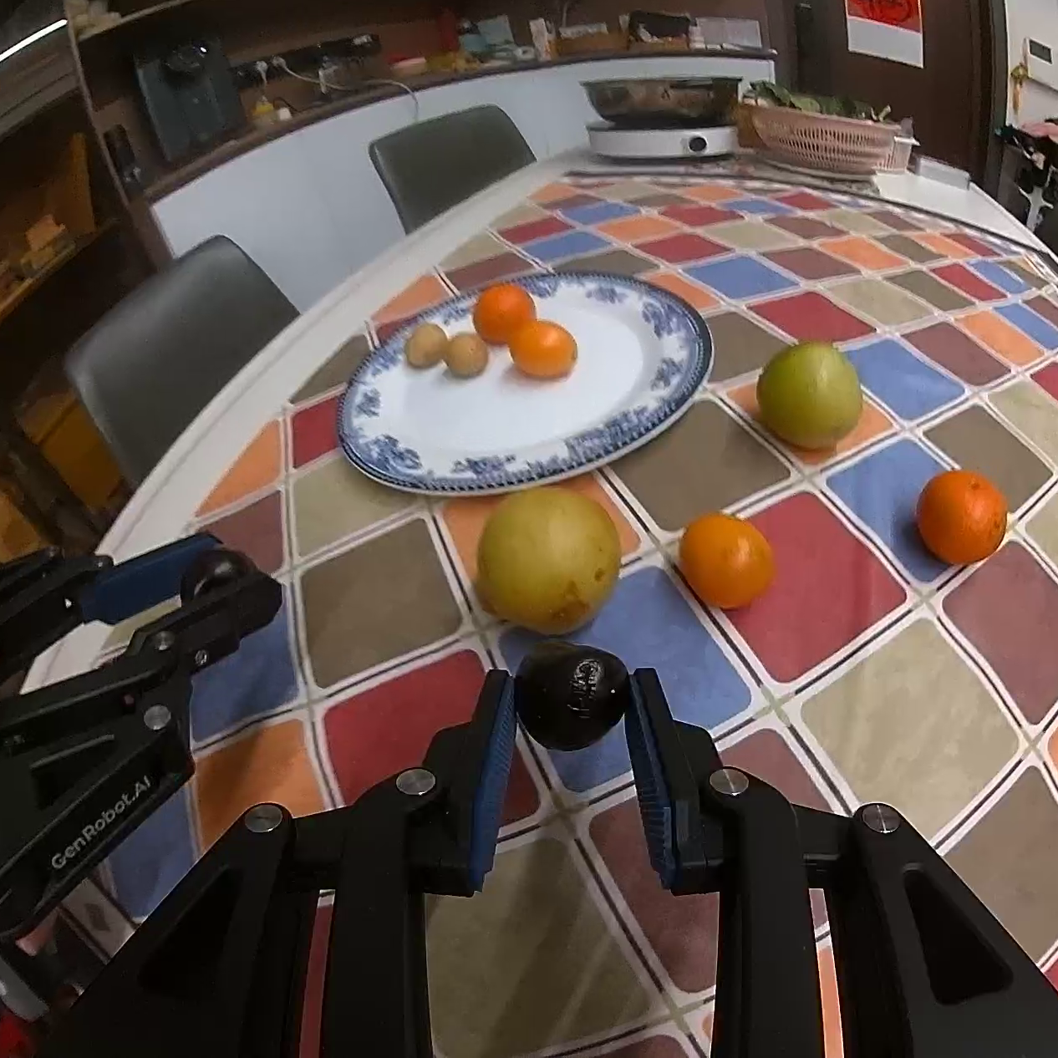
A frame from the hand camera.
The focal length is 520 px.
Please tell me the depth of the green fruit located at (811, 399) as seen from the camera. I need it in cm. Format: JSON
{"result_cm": 19.1}
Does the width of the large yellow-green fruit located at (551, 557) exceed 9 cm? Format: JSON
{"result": false}
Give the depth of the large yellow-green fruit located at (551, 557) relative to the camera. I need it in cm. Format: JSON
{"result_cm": 15.4}
